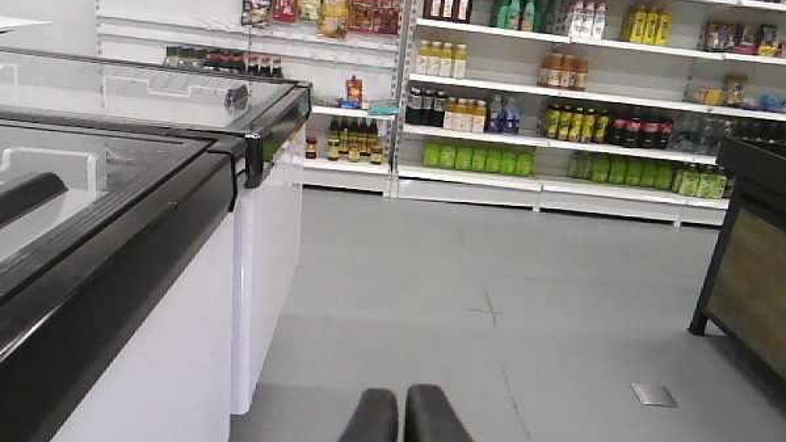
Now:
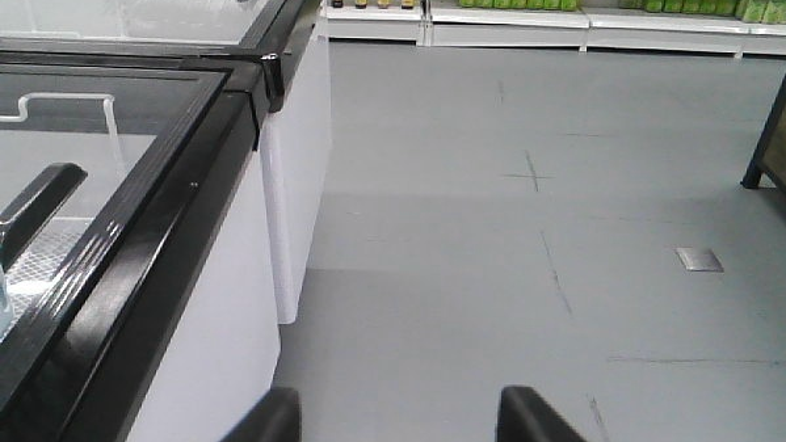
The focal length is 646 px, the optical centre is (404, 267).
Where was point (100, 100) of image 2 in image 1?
[84, 157]
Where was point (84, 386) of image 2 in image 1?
[46, 318]
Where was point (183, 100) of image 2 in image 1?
[166, 154]
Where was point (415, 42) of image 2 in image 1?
[382, 193]
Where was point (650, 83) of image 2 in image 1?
[598, 241]
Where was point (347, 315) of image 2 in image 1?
[299, 430]
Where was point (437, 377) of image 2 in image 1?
out of view
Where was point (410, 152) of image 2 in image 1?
[372, 284]
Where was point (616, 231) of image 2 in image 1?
[572, 365]
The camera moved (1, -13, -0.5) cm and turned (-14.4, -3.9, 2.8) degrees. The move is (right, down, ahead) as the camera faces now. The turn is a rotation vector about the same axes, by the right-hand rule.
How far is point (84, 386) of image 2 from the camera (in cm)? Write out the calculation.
Match in image 1: (46, 318)
Lens distortion: small
With the camera's turn undone = (46, 318) rotated by (14.4, 3.9, -2.8) degrees = (98, 172)
Shift in y = 172 - 386 = -214 px
Pixels from centre = 172 - 267 = -95 px
Depth = (focal length * move down - pixels from centre * move ahead) / shift = (646 * (-13) - (-95) * (-0.5)) / (-214) = (-8398 - 47.5) / (-214) = -8445.5 / (-214) = 39.5 cm
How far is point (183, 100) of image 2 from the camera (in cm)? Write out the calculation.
Match in image 1: (166, 154)
Lens distortion: small
With the camera's turn undone = (166, 154) rotated by (14.4, 3.9, -2.8) degrees = (189, -8)
Shift in y = -8 - 100 = -108 px
Pixels from centre = -8 - 267 = -275 px
Depth = (focal length * move down - pixels from centre * move ahead) / shift = (646 * (-13) - (-275) * (-0.5)) / (-108) = (-8398 - 137.5) / (-108) = -8535.5 / (-108) = 79.0 cm
